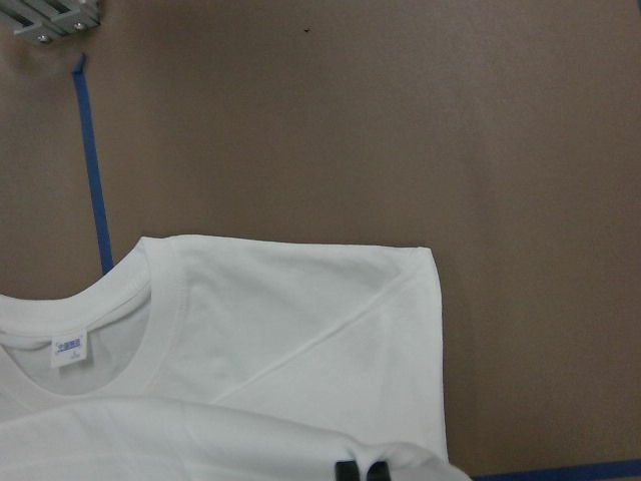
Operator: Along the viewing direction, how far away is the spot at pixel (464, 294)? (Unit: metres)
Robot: 0.301 m from the camera.
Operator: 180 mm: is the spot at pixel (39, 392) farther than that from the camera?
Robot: yes
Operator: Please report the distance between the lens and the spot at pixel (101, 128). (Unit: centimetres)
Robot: Looks like 36.2 cm.
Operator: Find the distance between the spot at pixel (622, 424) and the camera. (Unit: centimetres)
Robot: I'd estimate 28.0 cm.
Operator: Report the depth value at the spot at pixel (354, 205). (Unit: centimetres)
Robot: The depth is 31.9 cm.
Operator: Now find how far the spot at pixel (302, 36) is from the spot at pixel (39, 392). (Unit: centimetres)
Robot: My estimate is 33.6 cm.
